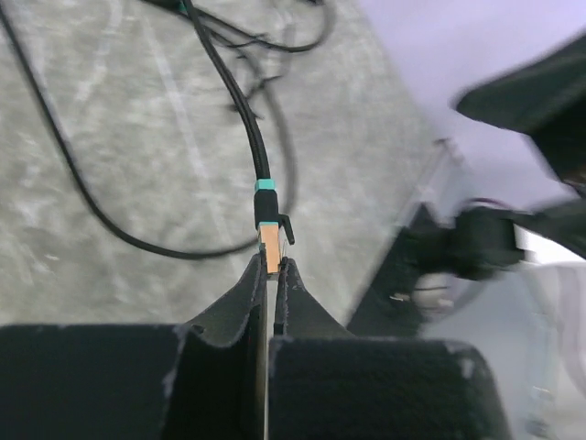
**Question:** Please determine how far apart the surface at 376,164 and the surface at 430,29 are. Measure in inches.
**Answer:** 10.0

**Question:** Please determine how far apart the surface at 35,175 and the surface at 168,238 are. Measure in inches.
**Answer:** 4.3

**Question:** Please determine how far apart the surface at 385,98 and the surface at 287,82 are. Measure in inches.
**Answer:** 8.5

